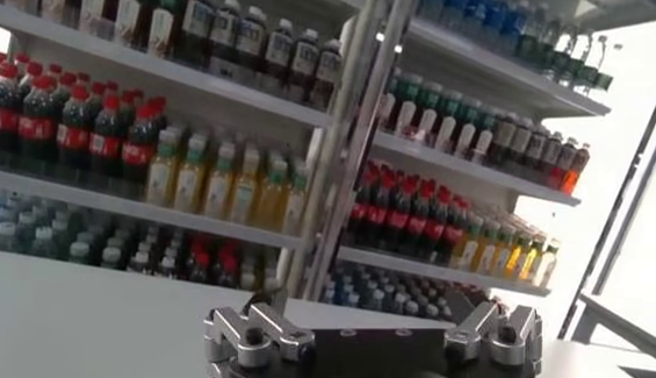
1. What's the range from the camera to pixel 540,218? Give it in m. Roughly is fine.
Looks like 1.56 metres.
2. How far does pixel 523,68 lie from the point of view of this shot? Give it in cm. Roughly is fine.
Approximately 121 centimetres.
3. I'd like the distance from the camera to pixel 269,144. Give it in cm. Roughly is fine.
129 centimetres, roughly.
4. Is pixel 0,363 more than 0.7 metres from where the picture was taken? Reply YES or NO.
NO
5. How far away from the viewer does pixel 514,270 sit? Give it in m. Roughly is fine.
Roughly 1.33 metres from the viewpoint.
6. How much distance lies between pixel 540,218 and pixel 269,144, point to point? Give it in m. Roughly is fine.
I get 1.15 metres.
